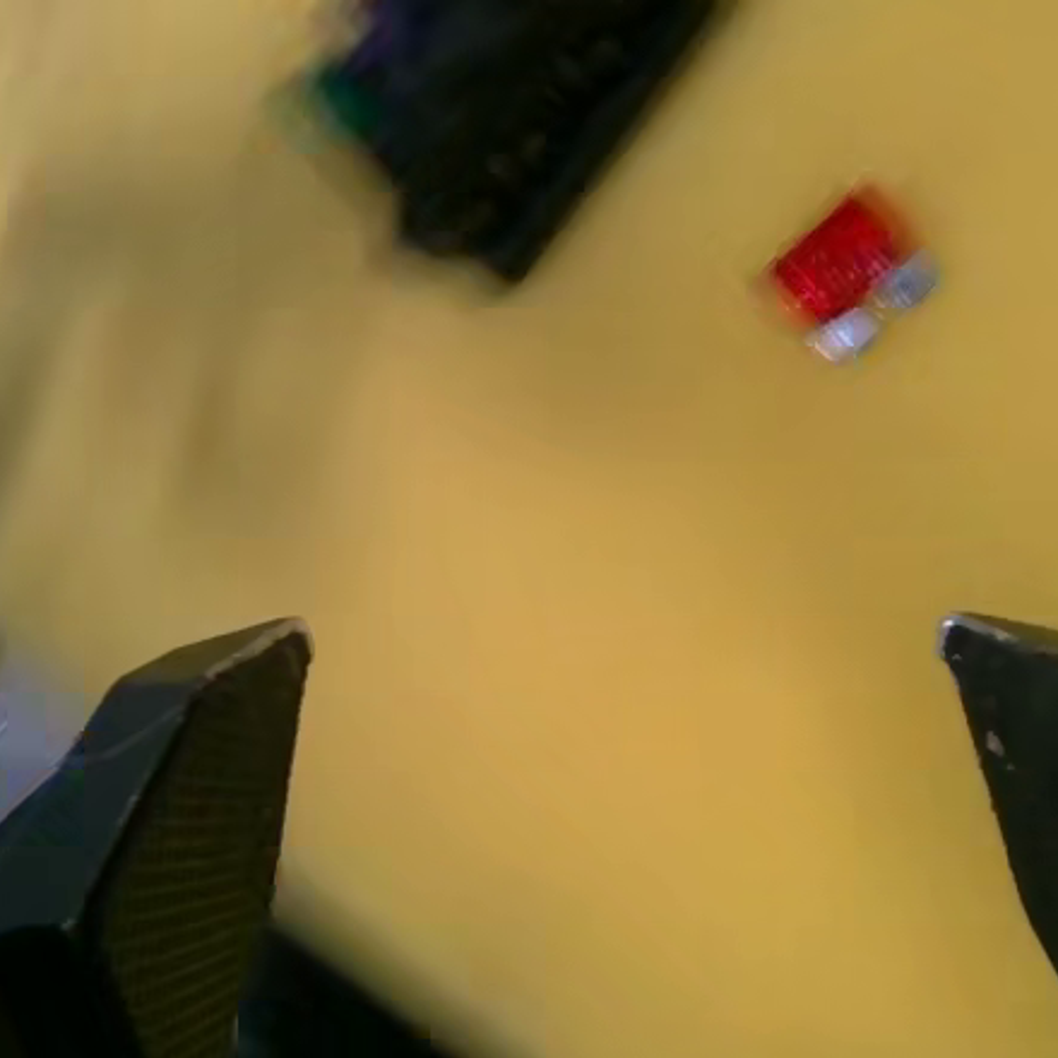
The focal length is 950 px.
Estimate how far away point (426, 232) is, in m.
0.16
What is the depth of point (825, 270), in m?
0.12
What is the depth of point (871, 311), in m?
0.12
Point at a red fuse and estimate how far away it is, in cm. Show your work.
Position in the image: (859, 270)
Edges: (814, 231), (886, 318)
Span in pixels = √((886 - 814)² + (318 - 231)²) = 113 px
True span ≈ 1.6 cm
Distance from the camera = focal length · true span / span in pixels = 950 · 1.6 / 113 = 13.5 cm
